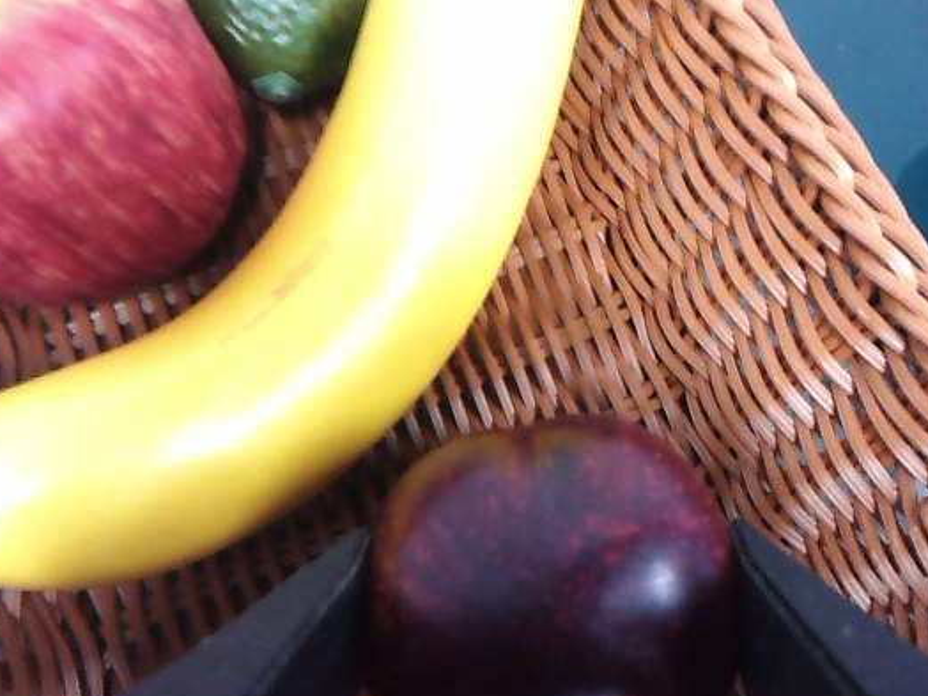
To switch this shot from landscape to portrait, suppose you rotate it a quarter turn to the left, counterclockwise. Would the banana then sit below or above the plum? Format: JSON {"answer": "below"}
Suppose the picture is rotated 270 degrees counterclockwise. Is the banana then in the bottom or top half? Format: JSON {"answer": "top"}
